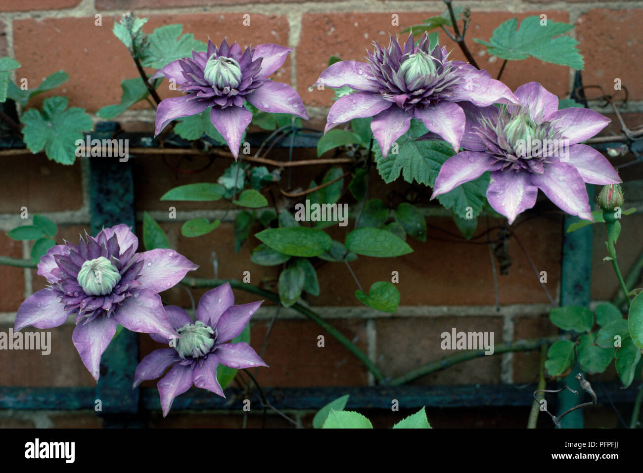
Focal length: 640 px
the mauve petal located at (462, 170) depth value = 15.4 inches
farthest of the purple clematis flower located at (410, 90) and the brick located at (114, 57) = the brick
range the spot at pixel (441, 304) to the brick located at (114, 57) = 15.2 inches
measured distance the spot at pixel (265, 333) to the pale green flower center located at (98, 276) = 9.8 inches
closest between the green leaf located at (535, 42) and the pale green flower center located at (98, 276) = the pale green flower center
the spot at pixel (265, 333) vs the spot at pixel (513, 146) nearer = the spot at pixel (513, 146)
